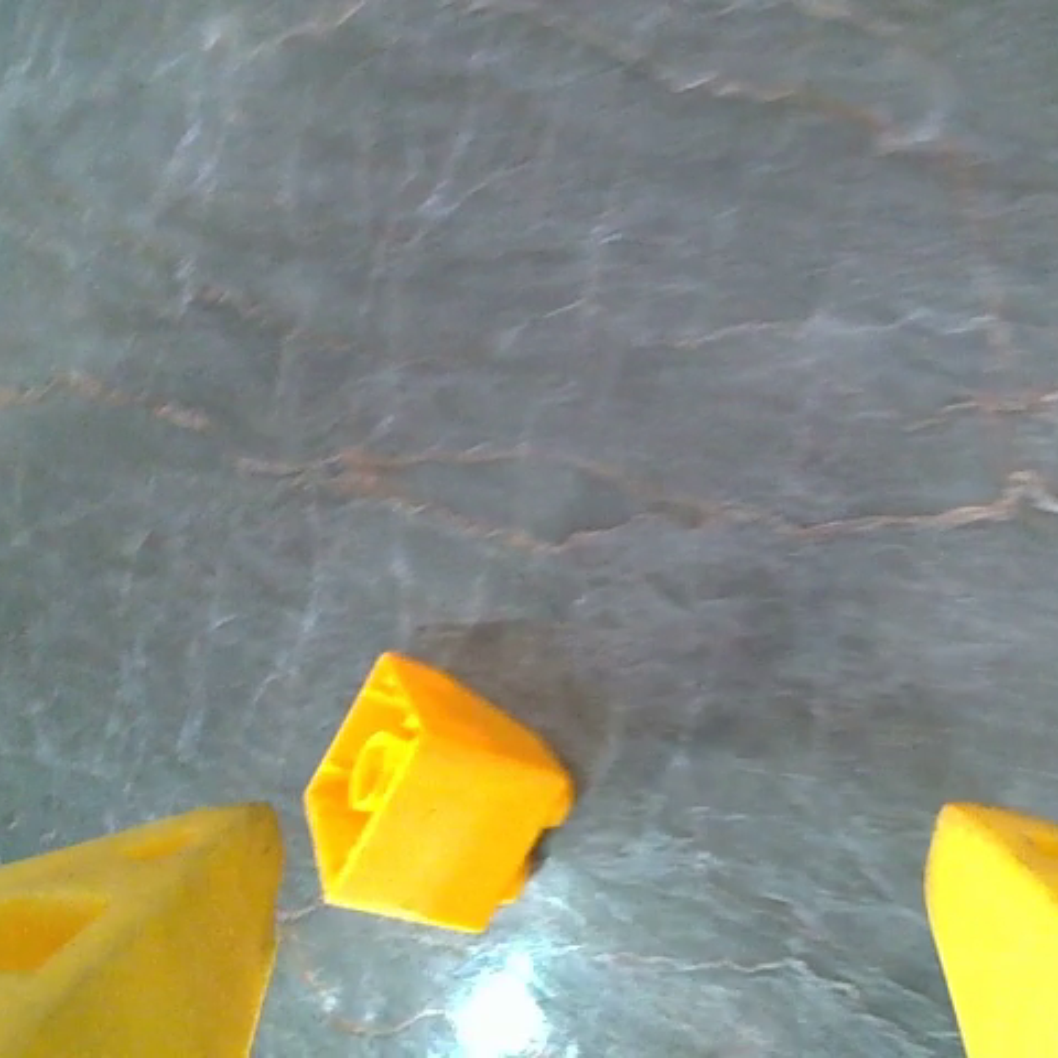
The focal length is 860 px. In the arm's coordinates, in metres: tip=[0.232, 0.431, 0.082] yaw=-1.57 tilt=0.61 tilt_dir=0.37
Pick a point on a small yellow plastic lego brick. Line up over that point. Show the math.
Small yellow plastic lego brick: pixel (435, 794)
Spot straight below the gripper: (690, 757)
Offset right in the image ≈ -0.036 m
Offset up in the image ≈ -0.004 m
Image right, in the arm's axes = (cos(yaw), sin(yaw)) = (cos(-1.57), sin(-1.57)) = (0.001, -1.000)
Image up, in the arm's axes = (-sin(yaw), cos(yaw)) = (1.000, 0.001)
Move = offset right · image right + offset up · image up = -0.036 · (0.001, -1.000) + (-0.004) · (1.000, 0.001) = (-0.004, 0.036) m
New position = tip + move = (0.232, 0.431) + (-0.004, 0.036) = (0.228, 0.467) m
Distance to move = √((-0.004)² + 0.036²) = 0.036 m
Lined up before moving (within 0.02 m)? 0.036 ≥ 0.02, so no
